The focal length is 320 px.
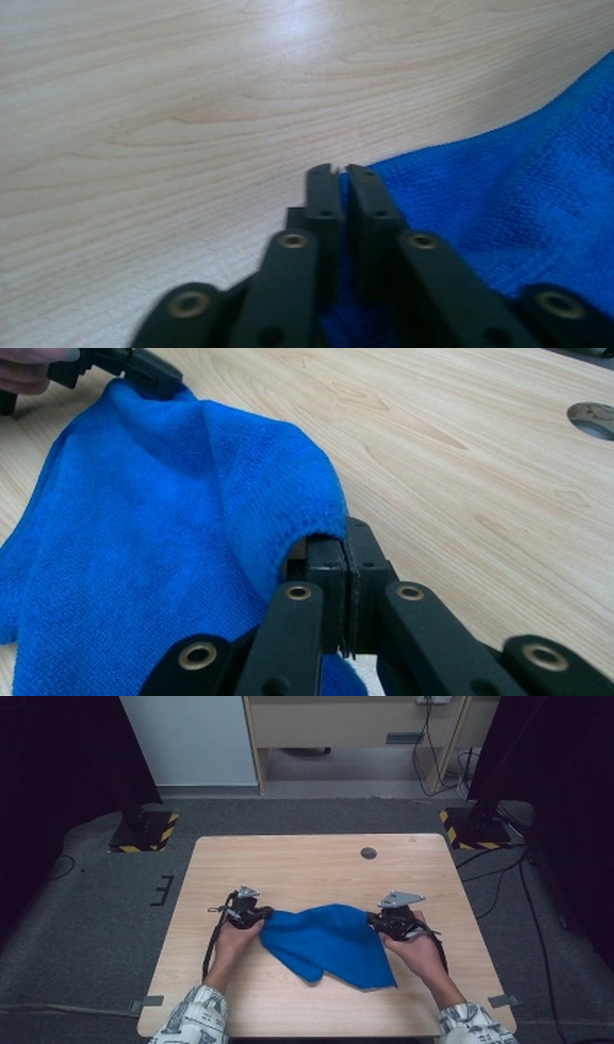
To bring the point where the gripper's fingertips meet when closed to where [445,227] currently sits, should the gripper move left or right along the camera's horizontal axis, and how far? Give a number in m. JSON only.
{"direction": "right", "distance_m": 0.039}

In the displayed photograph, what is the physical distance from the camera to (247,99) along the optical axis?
0.13 metres

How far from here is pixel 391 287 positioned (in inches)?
3.05

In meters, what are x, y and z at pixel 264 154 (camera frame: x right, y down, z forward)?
(-0.017, -0.008, 0.122)

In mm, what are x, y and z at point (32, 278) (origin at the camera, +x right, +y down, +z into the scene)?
(-79, 30, 90)

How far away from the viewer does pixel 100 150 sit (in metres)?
0.11

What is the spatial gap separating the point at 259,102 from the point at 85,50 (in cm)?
7.8

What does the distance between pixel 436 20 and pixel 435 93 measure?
0.06 metres

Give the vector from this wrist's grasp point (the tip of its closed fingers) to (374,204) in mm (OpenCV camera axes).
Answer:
(7, 0, -33)

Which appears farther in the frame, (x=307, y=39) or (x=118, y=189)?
(x=307, y=39)

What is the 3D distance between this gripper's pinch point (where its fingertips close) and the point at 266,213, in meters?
0.03

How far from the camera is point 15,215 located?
97 millimetres

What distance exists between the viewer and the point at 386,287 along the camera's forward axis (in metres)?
0.08

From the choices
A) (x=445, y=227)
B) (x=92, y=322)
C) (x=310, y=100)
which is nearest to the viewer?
(x=92, y=322)

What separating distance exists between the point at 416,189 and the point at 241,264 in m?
0.07

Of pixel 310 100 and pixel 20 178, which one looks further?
pixel 310 100

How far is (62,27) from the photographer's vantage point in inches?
5.41

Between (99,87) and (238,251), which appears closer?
(238,251)

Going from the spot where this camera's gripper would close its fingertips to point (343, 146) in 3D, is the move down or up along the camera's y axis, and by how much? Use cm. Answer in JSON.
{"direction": "up", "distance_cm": 1.8}

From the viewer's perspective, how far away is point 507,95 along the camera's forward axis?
0.16 m

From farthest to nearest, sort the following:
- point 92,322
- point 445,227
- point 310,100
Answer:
point 310,100 > point 445,227 > point 92,322

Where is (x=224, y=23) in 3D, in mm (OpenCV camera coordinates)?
(-41, -74, 154)

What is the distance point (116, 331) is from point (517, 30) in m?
0.25

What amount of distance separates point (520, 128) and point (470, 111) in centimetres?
2.5

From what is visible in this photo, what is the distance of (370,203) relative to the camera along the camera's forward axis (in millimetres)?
81

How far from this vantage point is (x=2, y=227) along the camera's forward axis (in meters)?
0.10
